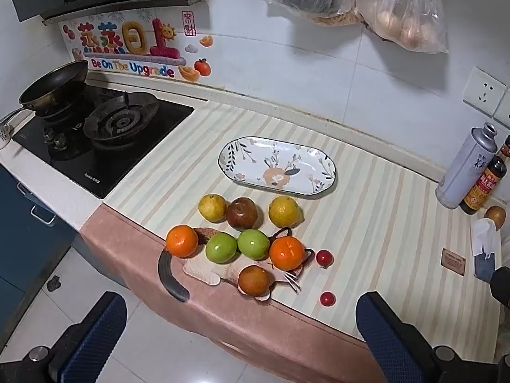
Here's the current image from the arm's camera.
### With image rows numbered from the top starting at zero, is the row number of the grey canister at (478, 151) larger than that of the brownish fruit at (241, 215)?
No.

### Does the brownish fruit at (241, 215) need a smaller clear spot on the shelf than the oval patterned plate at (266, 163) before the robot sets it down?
Yes.

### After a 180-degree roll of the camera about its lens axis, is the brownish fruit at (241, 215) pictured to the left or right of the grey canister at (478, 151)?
Right.

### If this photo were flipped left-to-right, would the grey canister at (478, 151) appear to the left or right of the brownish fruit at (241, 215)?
Left.

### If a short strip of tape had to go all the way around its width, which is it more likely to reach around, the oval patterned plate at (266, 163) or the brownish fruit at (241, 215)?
The brownish fruit.

